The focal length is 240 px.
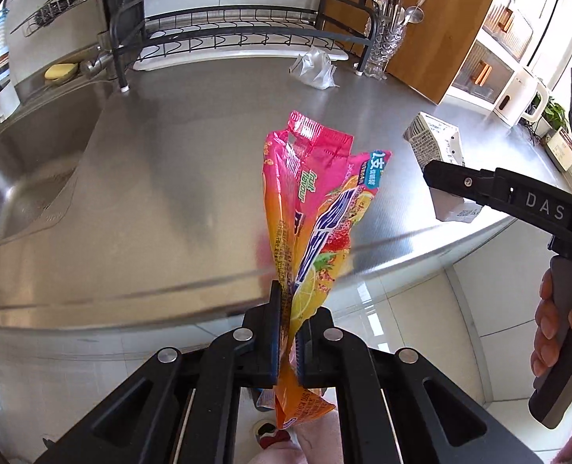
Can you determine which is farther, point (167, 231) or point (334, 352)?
point (167, 231)

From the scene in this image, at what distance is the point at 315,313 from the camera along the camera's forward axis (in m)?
0.091

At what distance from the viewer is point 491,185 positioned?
0.099 meters

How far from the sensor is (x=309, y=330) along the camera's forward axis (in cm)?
8.2

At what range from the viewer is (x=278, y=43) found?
0.955 feet

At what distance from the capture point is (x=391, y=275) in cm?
19.6

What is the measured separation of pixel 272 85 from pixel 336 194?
26.5 centimetres

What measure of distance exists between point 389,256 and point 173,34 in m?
0.365

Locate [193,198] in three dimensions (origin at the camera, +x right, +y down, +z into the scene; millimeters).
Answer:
(-76, -27, 188)

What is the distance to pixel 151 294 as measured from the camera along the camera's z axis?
0.146 metres

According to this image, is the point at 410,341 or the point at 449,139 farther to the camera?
the point at 410,341

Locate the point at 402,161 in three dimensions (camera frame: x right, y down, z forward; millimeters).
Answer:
(136, -82, 252)

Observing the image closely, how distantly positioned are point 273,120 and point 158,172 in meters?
0.135

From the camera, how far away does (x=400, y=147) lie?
26.6cm

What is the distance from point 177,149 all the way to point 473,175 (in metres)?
0.247

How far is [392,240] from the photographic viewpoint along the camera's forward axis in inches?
7.73

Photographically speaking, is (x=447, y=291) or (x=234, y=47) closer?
(x=234, y=47)
